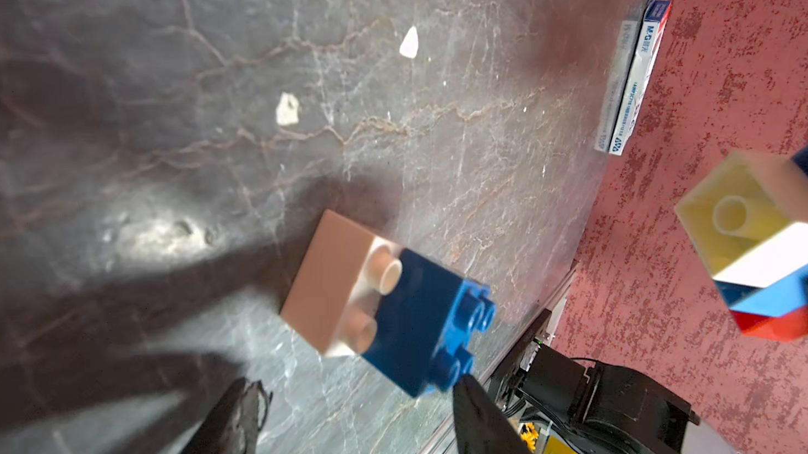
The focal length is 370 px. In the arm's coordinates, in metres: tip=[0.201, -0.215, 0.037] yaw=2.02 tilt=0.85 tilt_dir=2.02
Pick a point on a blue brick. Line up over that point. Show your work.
Blue brick: at (425, 320)
Where the gripper would land: (288, 337)
Error right in the picture ≈ 0.019 m
Error up in the picture ≈ 0.014 m
Picture right, in the arm's axes = (cos(yaw), sin(yaw)) = (cos(2.02), sin(2.02)) = (-0.434, 0.901)
Picture up, in the arm's axes = (-sin(yaw), cos(yaw)) = (-0.901, -0.434)
Move = error right × picture right + error up × picture up = 0.019 × (-0.434, 0.901) + 0.014 × (-0.901, -0.434) = (-0.021, 0.011) m
New position = tip + move = (0.201, -0.215) + (-0.021, 0.011) = (0.180, -0.204) m
Distance to move = √((-0.021)² + 0.011²) = 0.024 m
Lined up before moving (within 0.02 m)? 0.024 ≥ 0.02, so no
